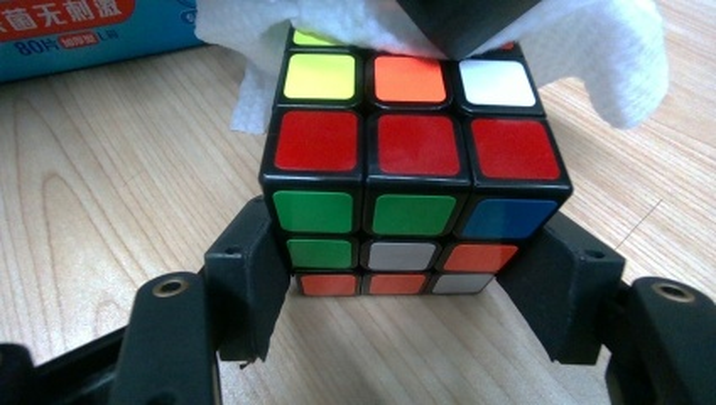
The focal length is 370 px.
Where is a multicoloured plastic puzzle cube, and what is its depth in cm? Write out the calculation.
Location: (416, 184)
Opposite edges: (264, 160), (569, 181)
Apparent span = √((569 − 264)² + (181 − 160)²) = 306 px
True span ≈ 4.8 cm
Depth = focal length × true span ÷ apparent span = 370 × 4.8 ÷ 306 = 5.8 cm
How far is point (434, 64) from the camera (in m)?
0.071
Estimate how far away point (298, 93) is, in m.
0.065
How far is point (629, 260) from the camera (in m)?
0.118
